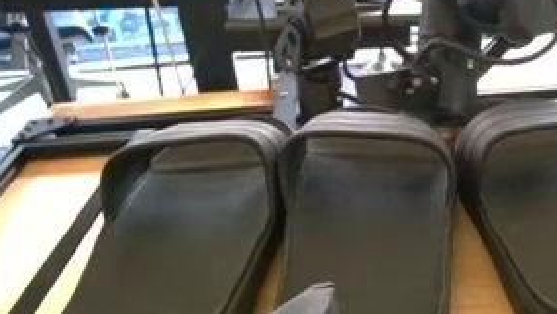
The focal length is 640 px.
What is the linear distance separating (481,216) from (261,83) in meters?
0.816

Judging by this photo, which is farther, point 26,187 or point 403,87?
point 26,187

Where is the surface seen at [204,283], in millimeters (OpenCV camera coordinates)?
(-32, 57, 293)

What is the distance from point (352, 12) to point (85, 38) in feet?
7.532

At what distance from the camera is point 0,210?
749mm

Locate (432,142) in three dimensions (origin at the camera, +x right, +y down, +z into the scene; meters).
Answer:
(0.086, -0.008, 0.347)

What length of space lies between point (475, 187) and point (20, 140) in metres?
0.682

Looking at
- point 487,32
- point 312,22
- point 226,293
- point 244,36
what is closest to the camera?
point 226,293

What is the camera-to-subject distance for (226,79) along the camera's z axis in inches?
44.70

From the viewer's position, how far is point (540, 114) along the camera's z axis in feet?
1.068

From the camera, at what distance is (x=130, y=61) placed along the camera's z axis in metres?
2.883

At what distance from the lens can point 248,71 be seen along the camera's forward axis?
112.3 cm

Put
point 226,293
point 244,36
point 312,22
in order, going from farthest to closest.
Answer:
point 244,36 → point 312,22 → point 226,293

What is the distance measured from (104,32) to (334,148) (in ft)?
8.539

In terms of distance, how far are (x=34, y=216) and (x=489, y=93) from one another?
56.8cm

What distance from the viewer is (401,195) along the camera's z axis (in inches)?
13.08

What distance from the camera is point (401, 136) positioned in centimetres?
34.9

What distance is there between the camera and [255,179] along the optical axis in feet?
1.210

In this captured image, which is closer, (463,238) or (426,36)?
(463,238)

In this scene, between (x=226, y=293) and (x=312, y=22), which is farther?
(x=312, y=22)

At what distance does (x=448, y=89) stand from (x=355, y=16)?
0.763 ft

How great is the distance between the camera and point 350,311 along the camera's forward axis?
0.859 feet

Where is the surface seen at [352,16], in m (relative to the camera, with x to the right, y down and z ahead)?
(0.086, -0.159, 0.733)
